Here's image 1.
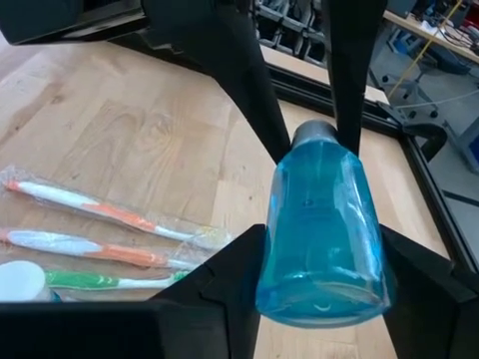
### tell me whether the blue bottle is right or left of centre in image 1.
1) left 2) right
2

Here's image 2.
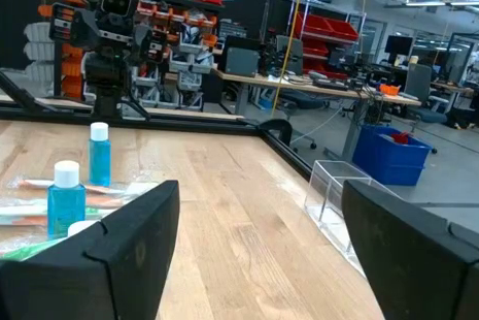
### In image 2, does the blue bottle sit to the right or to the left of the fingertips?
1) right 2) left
2

